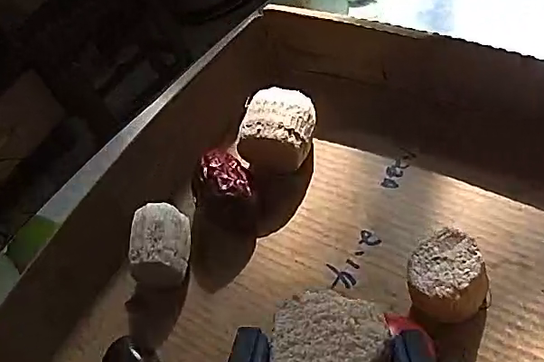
The similar round puck near (448, 273) sits, compared with the round pale puck near (330, 342), to the right in the photo.
the similar round puck near (448, 273) is the destination; in depth from the camera, the round pale puck near (330, 342) goes farther
